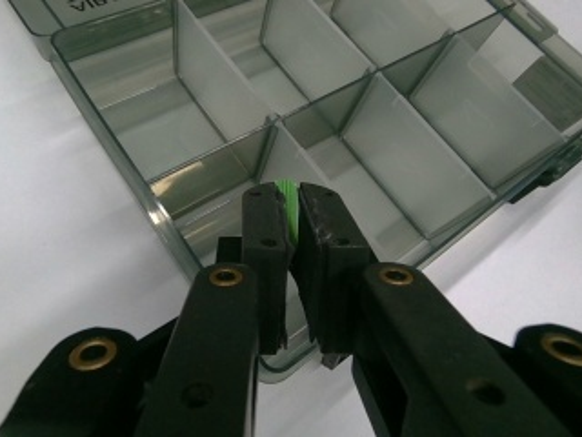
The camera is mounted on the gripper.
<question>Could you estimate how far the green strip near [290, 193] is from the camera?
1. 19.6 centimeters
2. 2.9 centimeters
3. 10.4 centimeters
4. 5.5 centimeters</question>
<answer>3</answer>
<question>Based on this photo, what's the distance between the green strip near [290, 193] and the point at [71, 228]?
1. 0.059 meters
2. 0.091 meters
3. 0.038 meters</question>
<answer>2</answer>
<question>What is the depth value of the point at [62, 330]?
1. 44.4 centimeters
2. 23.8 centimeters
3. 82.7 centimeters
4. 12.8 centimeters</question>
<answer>4</answer>
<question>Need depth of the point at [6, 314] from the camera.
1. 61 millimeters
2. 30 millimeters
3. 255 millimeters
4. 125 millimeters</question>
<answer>4</answer>
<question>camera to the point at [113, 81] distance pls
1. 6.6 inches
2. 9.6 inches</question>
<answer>1</answer>
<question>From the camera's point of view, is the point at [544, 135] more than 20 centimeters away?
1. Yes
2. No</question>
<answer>2</answer>
